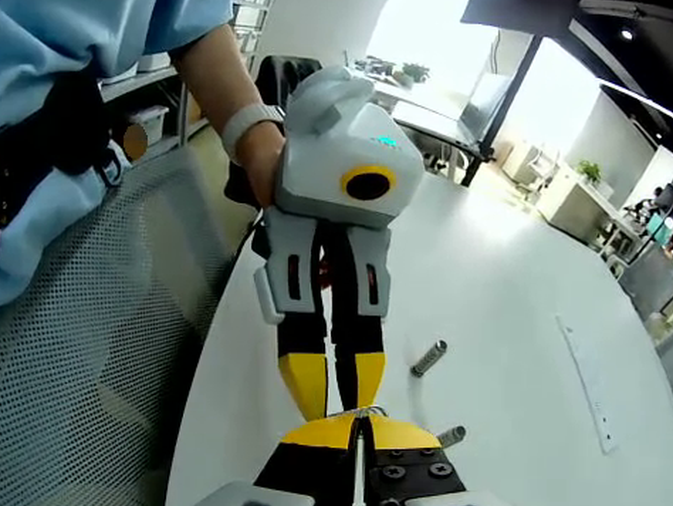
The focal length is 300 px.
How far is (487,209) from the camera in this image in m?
0.740

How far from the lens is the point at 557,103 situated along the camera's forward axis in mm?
3252

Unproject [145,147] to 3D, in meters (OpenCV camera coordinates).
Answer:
(-1.218, -0.690, 1.565)

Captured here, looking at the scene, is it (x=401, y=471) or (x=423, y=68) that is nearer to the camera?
(x=401, y=471)

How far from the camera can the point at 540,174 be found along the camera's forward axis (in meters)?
3.443

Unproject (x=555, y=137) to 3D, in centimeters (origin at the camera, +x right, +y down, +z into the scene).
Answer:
(333.8, -188.4, 353.6)

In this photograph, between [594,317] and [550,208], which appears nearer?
[594,317]

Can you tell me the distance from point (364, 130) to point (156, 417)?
0.293 meters

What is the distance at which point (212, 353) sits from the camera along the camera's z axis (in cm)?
26.6

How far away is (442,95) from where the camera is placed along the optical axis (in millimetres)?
3495

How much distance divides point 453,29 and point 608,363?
4.319 meters

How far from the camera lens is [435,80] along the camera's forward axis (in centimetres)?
356.3

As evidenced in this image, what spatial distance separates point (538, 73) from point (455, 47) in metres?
1.339

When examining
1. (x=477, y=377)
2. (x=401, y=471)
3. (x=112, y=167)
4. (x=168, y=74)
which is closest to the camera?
(x=401, y=471)

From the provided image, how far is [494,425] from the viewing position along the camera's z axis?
0.905 ft

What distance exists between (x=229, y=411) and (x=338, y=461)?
20.2cm

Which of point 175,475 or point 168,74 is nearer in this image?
point 175,475

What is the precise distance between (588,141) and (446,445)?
5.374 metres

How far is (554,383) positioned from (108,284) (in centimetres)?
57.3

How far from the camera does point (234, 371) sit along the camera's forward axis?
0.850 ft

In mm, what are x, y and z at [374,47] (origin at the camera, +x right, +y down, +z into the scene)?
(465, -2855, 3466)

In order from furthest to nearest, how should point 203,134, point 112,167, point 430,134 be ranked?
point 203,134 → point 430,134 → point 112,167

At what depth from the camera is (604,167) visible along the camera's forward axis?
335.8cm
